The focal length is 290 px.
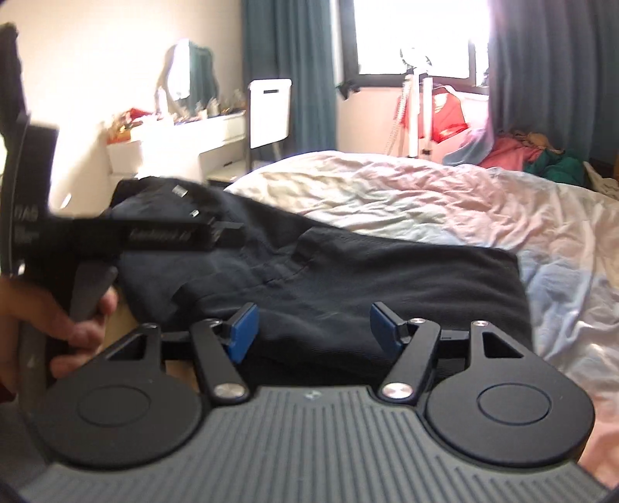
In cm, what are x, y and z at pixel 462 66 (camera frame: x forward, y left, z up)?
(145.7, -96.1, 114.9)

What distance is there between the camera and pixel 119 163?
1212 mm

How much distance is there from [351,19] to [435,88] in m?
0.957

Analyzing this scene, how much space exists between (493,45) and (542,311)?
153.0 centimetres

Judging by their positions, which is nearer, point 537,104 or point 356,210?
point 356,210

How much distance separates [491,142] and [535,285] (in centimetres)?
121.7

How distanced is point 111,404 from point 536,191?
0.767 metres

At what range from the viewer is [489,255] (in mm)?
289

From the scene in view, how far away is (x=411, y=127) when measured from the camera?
1238mm

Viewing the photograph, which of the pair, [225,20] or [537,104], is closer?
[537,104]

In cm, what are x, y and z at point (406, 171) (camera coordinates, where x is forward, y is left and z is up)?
(65.5, -21.6, 16.7)

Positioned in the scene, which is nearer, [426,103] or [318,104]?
[426,103]

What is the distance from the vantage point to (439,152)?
1.377 meters

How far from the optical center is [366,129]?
1.837m

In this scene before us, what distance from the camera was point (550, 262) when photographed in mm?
342

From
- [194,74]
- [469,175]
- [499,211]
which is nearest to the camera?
[499,211]

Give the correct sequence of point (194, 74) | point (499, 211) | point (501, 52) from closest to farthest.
1. point (499, 211)
2. point (501, 52)
3. point (194, 74)

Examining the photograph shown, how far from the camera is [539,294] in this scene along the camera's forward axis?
0.936ft

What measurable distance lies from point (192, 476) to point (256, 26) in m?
2.484

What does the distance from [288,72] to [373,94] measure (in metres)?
0.665

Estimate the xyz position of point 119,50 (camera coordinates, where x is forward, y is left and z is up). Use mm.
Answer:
(1101, 1138, 1112)

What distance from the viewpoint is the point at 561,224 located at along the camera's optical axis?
430mm

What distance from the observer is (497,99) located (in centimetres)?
115.9
